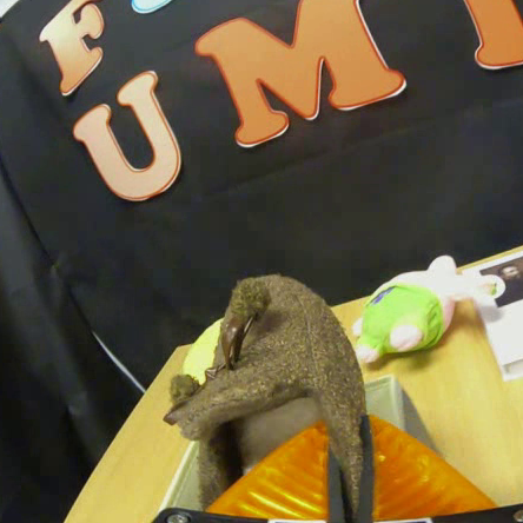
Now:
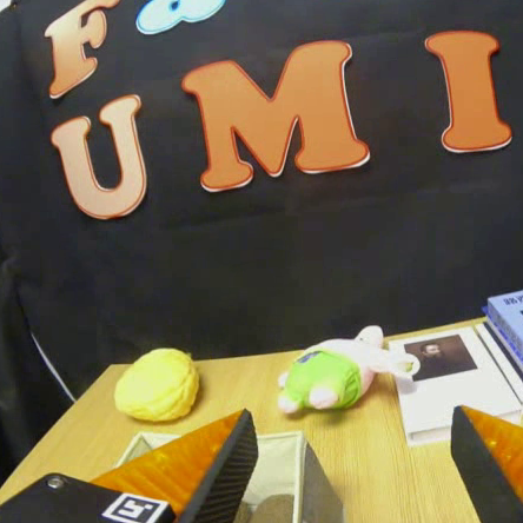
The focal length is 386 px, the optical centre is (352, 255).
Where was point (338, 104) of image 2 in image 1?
[361, 38]
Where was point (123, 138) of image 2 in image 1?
[146, 115]
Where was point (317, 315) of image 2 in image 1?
[382, 256]
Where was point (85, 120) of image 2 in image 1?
[104, 107]
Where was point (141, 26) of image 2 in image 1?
[138, 7]
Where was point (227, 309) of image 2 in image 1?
[289, 266]
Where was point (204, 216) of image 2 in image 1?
[246, 174]
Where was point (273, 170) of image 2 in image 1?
[309, 113]
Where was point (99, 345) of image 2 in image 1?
[161, 330]
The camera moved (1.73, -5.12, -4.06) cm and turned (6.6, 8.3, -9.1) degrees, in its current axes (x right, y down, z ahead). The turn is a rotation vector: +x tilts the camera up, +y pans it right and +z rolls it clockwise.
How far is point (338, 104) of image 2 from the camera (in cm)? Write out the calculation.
In image 1: (361, 38)
Lens distortion: too large to triangulate
Depth ≈ 74.0 cm
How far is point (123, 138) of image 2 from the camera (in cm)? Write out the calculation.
In image 1: (146, 115)
Lens distortion: too large to triangulate
Depth ≈ 73.7 cm
